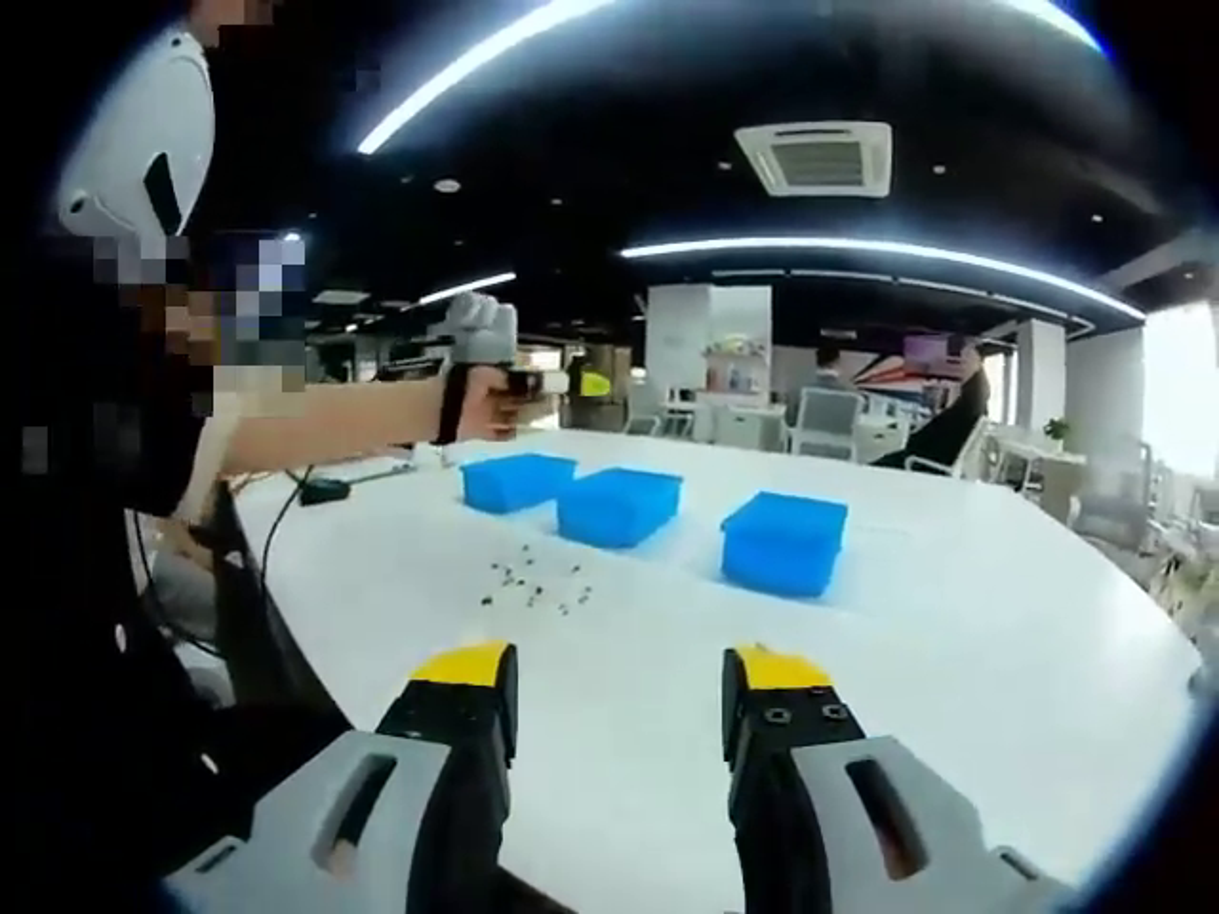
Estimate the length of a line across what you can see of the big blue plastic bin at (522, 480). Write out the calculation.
Physical size: about 17.8 cm
Edge pixels: (465, 492), (574, 472)
Size in pixels = sqrt((574 - 465)^2 + (492 - 472)^2) = 111 px
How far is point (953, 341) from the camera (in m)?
2.16
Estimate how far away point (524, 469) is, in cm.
70.8
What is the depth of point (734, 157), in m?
2.08
